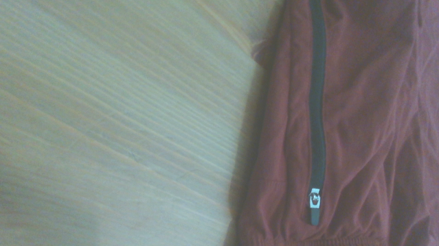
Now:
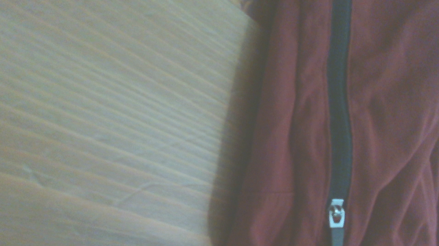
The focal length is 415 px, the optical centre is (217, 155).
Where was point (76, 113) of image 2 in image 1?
[155, 119]
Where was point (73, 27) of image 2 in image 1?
[155, 68]
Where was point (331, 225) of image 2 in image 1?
[311, 206]
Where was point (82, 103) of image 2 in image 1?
[158, 114]
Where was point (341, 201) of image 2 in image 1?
[318, 190]
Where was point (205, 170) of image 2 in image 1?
[227, 163]
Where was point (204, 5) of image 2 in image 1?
[228, 55]
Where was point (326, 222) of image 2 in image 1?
[308, 204]
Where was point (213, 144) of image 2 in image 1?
[232, 146]
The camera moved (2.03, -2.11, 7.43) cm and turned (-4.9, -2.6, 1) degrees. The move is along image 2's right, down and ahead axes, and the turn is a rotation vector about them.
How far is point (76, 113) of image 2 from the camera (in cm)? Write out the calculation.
Match in image 1: (155, 119)
Lens distortion: small
Corrected for the turn = (155, 119) rotated by (4.9, 2.6, -1) degrees = (173, 84)
Parallax in x = 173 - 76 = 97 px
Pixels from centre = 173 - 217 = -44 px
Depth = (focal length × move right - pixels from centre × move ahead) / parallax = (415 × 2.03 - (-44) × 7.43) / 97 = (842.45 - (-326.92)) / 97 = 1169.37 / 97 = 12.1 cm
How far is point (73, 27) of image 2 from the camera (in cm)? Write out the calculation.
Match in image 1: (155, 68)
Lens distortion: small
Corrected for the turn = (155, 68) rotated by (4.9, 2.6, -1) degrees = (171, 32)
Parallax in x = 171 - 73 = 98 px
Pixels from centre = 171 - 217 = -46 px
Depth = (focal length × move right - pixels from centre × move ahead) / parallax = (415 × 2.03 - (-46) × 7.43) / 98 = (842.45 - (-341.78)) / 98 = 1184.23 / 98 = 12.1 cm
